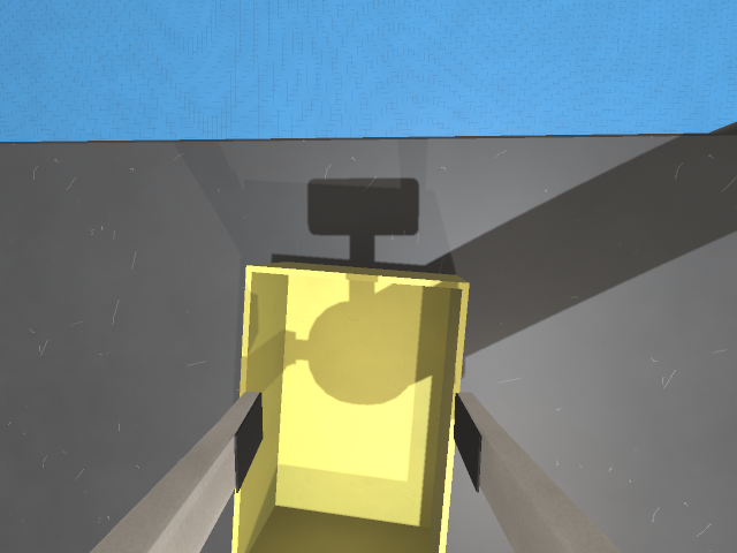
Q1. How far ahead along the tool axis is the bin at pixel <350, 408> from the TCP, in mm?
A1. ~84 millimeters

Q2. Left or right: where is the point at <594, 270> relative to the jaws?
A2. right

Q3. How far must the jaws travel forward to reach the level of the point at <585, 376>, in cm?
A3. ~7.0 centimeters

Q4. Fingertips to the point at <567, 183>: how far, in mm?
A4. ~172 millimeters

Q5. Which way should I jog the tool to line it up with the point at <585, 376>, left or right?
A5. right

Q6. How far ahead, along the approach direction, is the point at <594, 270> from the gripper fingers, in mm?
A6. ~74 millimeters

